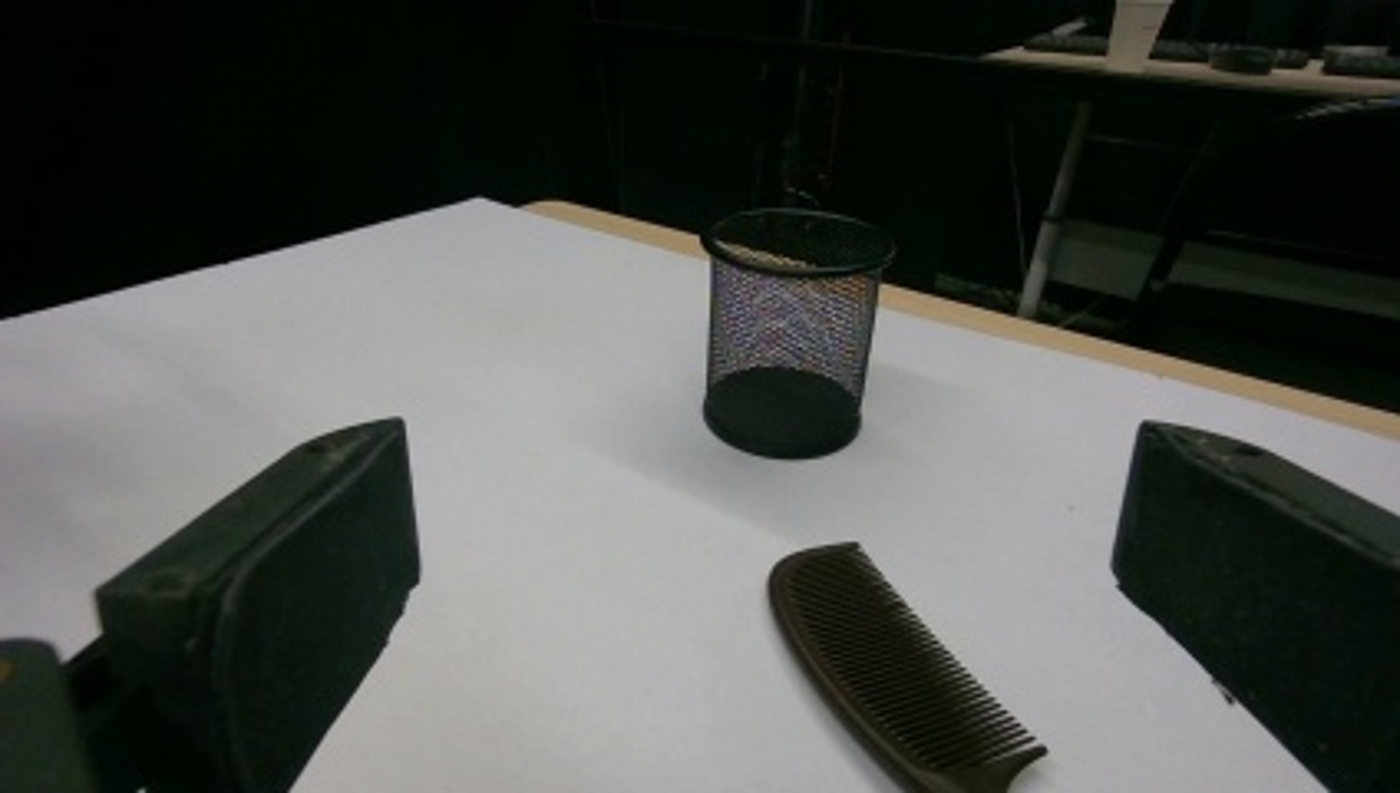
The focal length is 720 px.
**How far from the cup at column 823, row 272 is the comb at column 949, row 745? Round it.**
approx. 18 cm

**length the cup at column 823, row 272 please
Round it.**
approx. 13 cm

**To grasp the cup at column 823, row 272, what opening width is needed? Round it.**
approx. 7 cm

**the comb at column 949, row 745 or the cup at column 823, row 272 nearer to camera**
the comb

